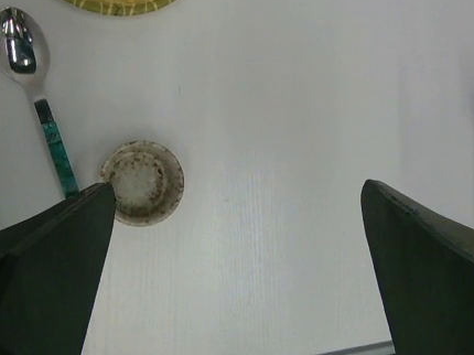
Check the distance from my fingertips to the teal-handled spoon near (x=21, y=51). I'd put it at 274 millimetres.
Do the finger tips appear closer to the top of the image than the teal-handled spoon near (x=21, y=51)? No.
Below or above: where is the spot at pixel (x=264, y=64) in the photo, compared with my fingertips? The spot at pixel (x=264, y=64) appears above the fingertips in the photo.
